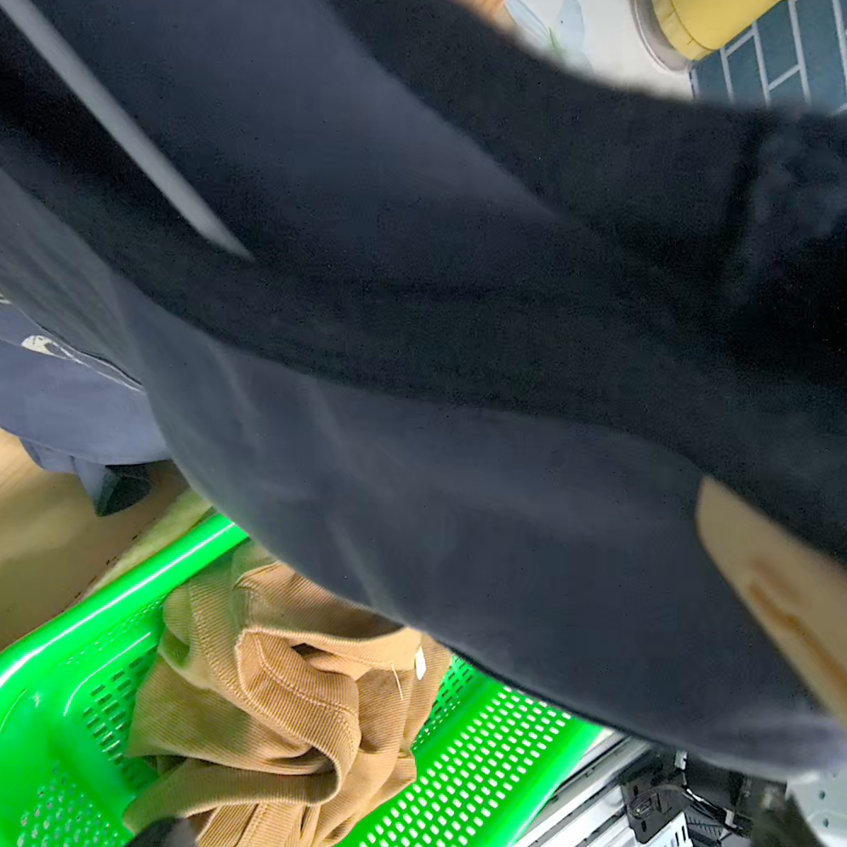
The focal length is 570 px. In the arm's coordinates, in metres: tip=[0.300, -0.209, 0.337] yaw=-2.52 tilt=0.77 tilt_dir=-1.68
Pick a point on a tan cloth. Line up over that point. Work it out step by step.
Tan cloth: at (285, 691)
Where the gripper would land: (217, 633)
Gap right in the image ≈ 0.032 m
Gap up in the image ≈ -0.031 m
Image right, in the arm's axes = (cos(yaw), sin(yaw)) = (cos(-2.52), sin(-2.52)) = (-0.813, -0.582)
Image up, in the arm's axes = (-sin(yaw), cos(yaw)) = (0.582, -0.813)
Move = gap right × image right + gap up × image up = 0.032 × (-0.813, -0.582) + (-0.031) × (0.582, -0.813) = (-0.044, 0.007) m
Goal = tip + move = (0.300, -0.209) + (-0.044, 0.007) = (0.256, -0.202) m
Distance to move = √((-0.044)² + 0.007²) = 0.045 m
Already lined up (within 0.02 m)? 0.045 ≥ 0.02, so no
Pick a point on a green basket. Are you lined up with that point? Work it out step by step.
Green basket: at (36, 784)
Where the gripper would land: (217, 633)
Gap right in the image ≈ -0.076 m
Gap up in the image ≈ -0.067 m
Image right, in the arm's axes = (cos(yaw), sin(yaw)) = (cos(-2.52), sin(-2.52)) = (-0.813, -0.582)
Image up, in the arm's axes = (-sin(yaw), cos(yaw)) = (0.582, -0.813)
Move = gap right × image right + gap up × image up = -0.076 × (-0.813, -0.582) + (-0.067) × (0.582, -0.813) = (0.023, 0.099) m
Goal = tip + move = (0.300, -0.209) + (0.023, 0.099) = (0.323, -0.110) m
Distance to move = √(0.023² + 0.099²) = 0.102 m
Lined up (within 0.02 m)? 0.102 ≥ 0.02, so no
